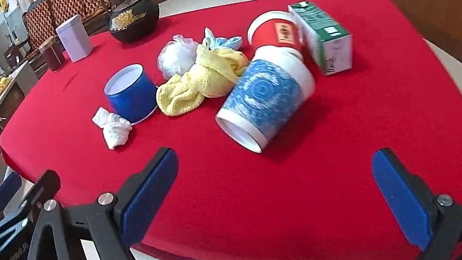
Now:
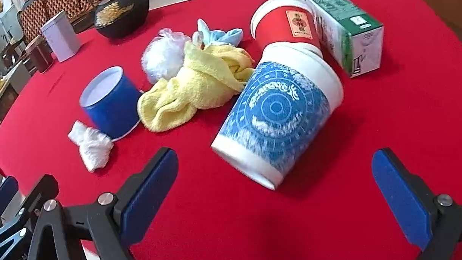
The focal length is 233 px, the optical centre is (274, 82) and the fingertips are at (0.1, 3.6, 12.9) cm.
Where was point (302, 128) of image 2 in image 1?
[280, 105]
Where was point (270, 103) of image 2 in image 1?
[258, 86]
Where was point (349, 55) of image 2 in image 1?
[323, 57]
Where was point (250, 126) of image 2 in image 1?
[243, 101]
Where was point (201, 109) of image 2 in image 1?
[208, 97]
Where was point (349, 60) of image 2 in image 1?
[323, 61]
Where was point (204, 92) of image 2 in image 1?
[210, 83]
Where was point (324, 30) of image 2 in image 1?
[306, 37]
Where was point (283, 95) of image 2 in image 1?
[267, 81]
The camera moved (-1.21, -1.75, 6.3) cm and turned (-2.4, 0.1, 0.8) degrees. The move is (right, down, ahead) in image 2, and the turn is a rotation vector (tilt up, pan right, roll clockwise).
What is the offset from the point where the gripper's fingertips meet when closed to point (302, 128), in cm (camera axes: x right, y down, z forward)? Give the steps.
In image 1: (280, 105)
Lens distortion: small
Corrected for the turn = (280, 105) rotated by (2.4, -0.1, -0.8) degrees = (280, 95)
Shift in y = 95 - 128 = -33 px
Pixels from centre = 95 - 82 = 13 px
Depth = (focal length * move down - pixels from centre * move ahead) / shift = (233 * (-1.75) - 13 * 6.3) / (-33) = (-407.75 - 81.9) / (-33) = -489.65 / (-33) = 14.8 cm
Right of the camera = (x - centre x) * depth / focal length = (302 - 274) * 14.8 / 233 = 1.8 cm
Down from the camera = (y - centre y) * depth / focal length = (128 - 82) * 14.8 / 233 = 2.9 cm
From the fingertips = (right, down, depth) - fingertips = (1.8, 2.9, 14.8) - (0.1, 3.6, 12.9) = (1.7, -0.7, 1.9) cm
Is that point where the fingertips would close? no
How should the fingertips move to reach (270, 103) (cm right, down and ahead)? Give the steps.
In image 1: (258, 86)
Lens distortion: small
Corrected for the turn = (258, 86) rotated by (2.4, -0.1, -0.8) degrees = (258, 76)
Shift in y = 76 - 103 = -27 px
Pixels from centre = 76 - 82 = -6 px
Depth = (focal length * move down - pixels from centre * move ahead) / shift = (233 * (-1.75) - (-6) * 6.3) / (-27) = (-407.75 - (-37.8)) / (-27) = -369.95 / (-27) = 13.7 cm
Right of the camera = (x - centre x) * depth / focal length = (270 - 274) * 13.7 / 233 = -0.2 cm
Down from the camera = (y - centre y) * depth / focal length = (103 - 82) * 13.7 / 233 = 1.2 cm
From the fingertips = (right, down, depth) - fingertips = (-0.2, 1.2, 13.7) - (0.1, 3.6, 12.9) = (-0.3, -2.4, 0.8) cm
Is that point where the fingertips would close? no
